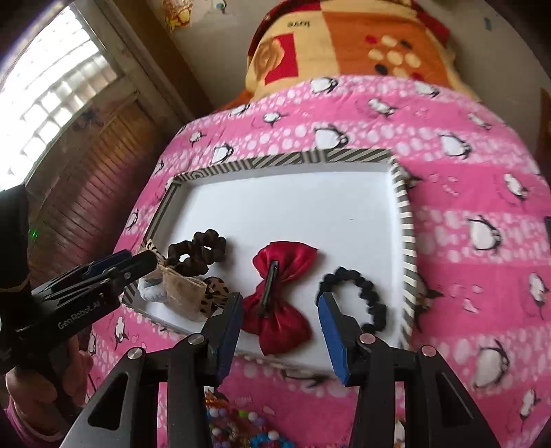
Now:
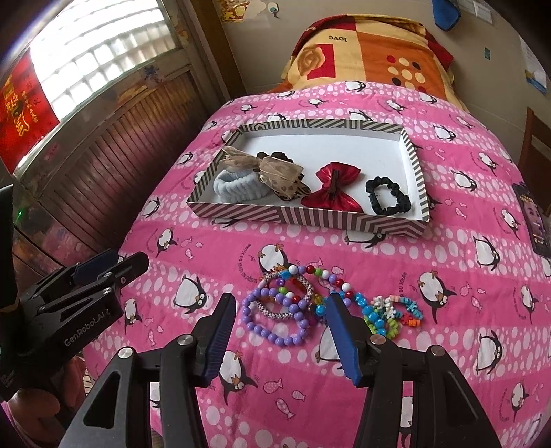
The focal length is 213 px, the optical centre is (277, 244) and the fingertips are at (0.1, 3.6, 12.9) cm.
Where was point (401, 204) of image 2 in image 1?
[373, 319]
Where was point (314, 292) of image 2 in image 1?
[239, 433]
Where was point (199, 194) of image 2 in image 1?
[132, 295]
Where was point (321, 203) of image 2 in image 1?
[250, 322]
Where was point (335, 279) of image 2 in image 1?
[262, 424]
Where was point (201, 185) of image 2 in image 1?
[132, 287]
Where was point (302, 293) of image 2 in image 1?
[230, 431]
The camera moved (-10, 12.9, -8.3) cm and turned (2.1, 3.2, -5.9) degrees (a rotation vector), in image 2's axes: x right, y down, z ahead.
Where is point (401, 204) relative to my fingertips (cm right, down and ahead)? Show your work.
In image 1: (373, 319)
Lens distortion: too large to triangulate
Depth ≈ 23.9 cm
Right of the camera ≈ 16.2 cm
Down from the camera ≈ -5.2 cm
Offset = (right, down, depth) - fingertips = (16.2, -5.2, 23.9) - (0.1, 3.6, 12.9) = (16.1, -8.8, 11.0) cm
If I closed now, would that point be between the fingertips? no
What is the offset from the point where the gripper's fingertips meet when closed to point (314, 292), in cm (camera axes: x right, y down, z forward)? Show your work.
In image 1: (239, 433)
Lens distortion: too large to triangulate
Depth ≈ 21.6 cm
Right of the camera ≈ 3.9 cm
Down from the camera ≈ 5.0 cm
Offset = (right, down, depth) - fingertips = (3.9, 5.0, 21.6) - (0.1, 3.6, 12.9) = (3.8, 1.4, 8.7) cm
If I closed now, would that point be between the fingertips? no
